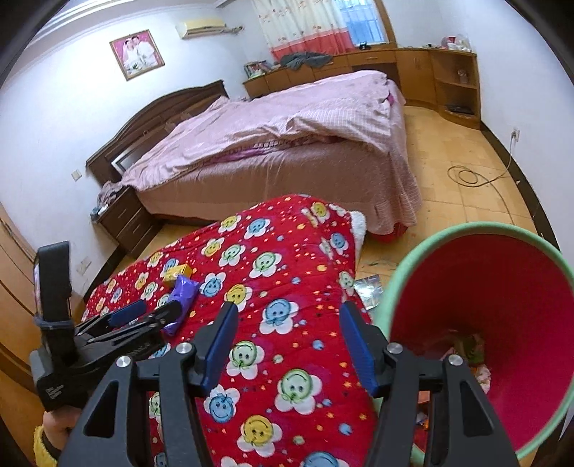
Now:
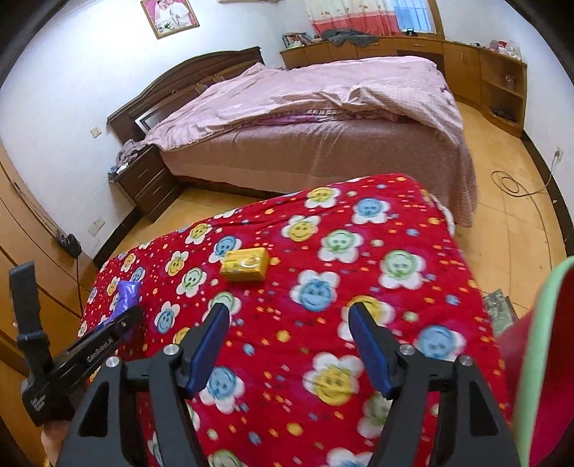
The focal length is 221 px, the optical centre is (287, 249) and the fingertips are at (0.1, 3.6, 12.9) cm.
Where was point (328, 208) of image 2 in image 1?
[231, 231]
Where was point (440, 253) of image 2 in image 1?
[297, 249]
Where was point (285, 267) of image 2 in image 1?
[199, 274]
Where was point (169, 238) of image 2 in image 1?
[137, 265]
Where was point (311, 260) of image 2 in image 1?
[213, 267]
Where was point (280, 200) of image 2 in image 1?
[204, 229]
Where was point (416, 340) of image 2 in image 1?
[265, 310]
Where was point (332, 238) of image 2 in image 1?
[228, 251]
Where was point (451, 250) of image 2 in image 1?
[307, 246]
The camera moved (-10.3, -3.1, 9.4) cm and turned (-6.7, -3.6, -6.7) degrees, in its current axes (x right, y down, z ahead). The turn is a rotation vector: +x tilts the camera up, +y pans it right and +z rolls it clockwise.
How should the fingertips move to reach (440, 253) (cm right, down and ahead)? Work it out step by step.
Same point in image 1: (297, 249)
Lens distortion: too large to triangulate
Depth: about 15.7 cm
Right of the camera: about 13.1 cm
Down from the camera: about 0.3 cm
Offset = (right, down, depth) - fingertips = (13.1, 0.3, 15.7) - (0.1, 3.6, 12.9) = (13.0, -3.3, 2.8) cm
Between the fingers? no
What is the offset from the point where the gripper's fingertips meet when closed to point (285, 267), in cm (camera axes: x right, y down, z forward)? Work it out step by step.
Same point in image 1: (199, 274)
Lens distortion: too large to triangulate
Depth: about 20.1 cm
Right of the camera = (x - centre x) * depth / focal length = (285 - 287) * 20.1 / 221 = -0.2 cm
Down from the camera = (y - centre y) * depth / focal length = (267 - 249) * 20.1 / 221 = 1.6 cm
Offset = (right, down, depth) - fingertips = (-0.2, 1.6, 20.1) - (0.1, 3.6, 12.9) = (-0.3, -2.0, 7.2) cm
Between the fingers? no
